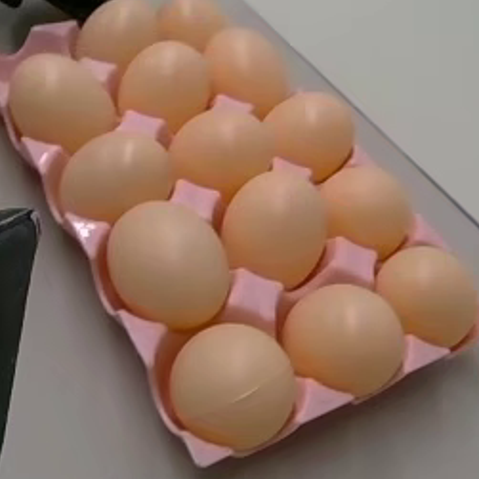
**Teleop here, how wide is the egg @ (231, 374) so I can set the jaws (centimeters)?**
3.9 cm wide.

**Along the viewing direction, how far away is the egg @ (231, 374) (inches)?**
Looks like 9.0 in.

